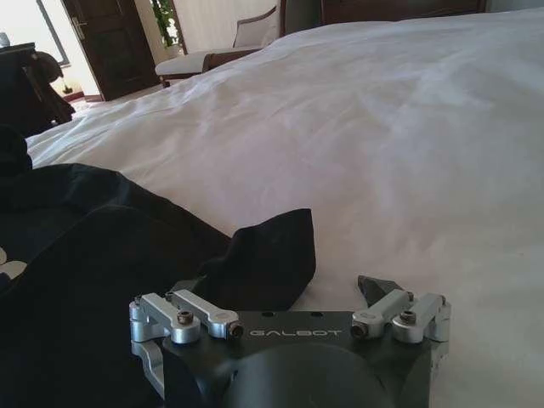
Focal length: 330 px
Quick one: depth of the spot at (264, 116)? Use feet. Reply in plain English.
The spot at (264, 116) sits about 1.5 feet away.
Which one is deeper in the image, the spot at (335, 44) or the spot at (151, 65)? Reply in plain English.
The spot at (151, 65) is the more distant one.
What's the as-the-crow-flies distance from the spot at (151, 65) to the spot at (65, 28)? Use feet. Reply in plain English.
About 3.6 feet, straight-line.
What's the depth of the spot at (237, 253) in this frame? Use feet. Reply in plain English.
0.7 feet or so.
Depth ordering question: the spot at (104, 69) in front of the spot at (235, 40) relative to the camera?
No.
